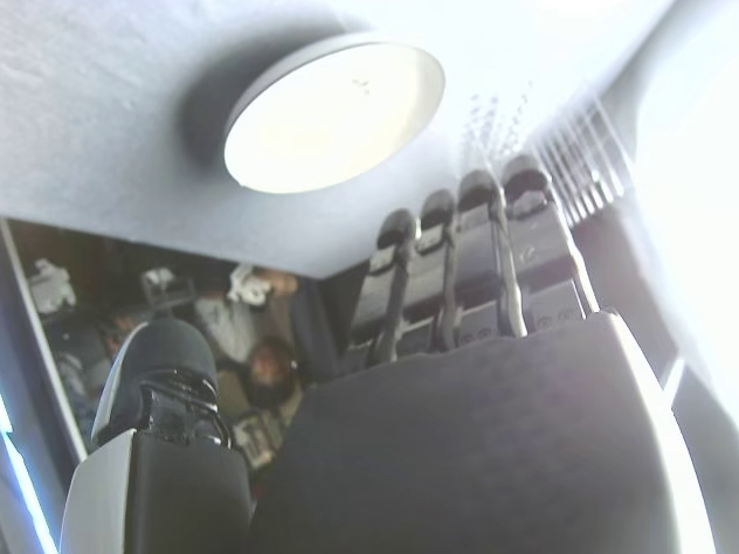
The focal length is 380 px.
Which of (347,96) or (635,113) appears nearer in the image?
(347,96)

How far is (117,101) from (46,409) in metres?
0.476

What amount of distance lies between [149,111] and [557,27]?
35.9 cm

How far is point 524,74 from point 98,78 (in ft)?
1.288

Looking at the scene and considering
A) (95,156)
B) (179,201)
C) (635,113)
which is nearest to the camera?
(95,156)

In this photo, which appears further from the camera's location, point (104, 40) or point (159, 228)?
point (159, 228)

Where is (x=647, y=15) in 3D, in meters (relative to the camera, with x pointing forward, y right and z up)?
(0.409, 0.306, 0.289)

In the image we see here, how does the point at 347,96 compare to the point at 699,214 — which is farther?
the point at 699,214

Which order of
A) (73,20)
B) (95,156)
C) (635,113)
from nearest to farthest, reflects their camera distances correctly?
1. (73,20)
2. (95,156)
3. (635,113)

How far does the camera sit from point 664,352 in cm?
67.9

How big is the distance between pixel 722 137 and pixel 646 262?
0.253 metres

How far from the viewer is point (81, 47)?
20.4cm

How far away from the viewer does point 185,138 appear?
30.4 centimetres

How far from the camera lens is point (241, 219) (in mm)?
484

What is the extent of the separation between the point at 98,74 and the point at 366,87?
18.8cm

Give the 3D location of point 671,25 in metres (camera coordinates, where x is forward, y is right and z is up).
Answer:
(0.438, 0.359, 0.301)

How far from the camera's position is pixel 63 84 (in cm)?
22.0

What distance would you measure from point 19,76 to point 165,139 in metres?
0.096

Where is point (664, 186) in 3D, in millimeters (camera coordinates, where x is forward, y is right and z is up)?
(559, 448, 138)

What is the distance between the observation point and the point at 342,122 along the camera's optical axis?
0.365 m

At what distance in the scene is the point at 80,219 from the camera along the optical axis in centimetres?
34.7

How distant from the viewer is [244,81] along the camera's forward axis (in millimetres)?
273

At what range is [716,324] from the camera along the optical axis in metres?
0.563
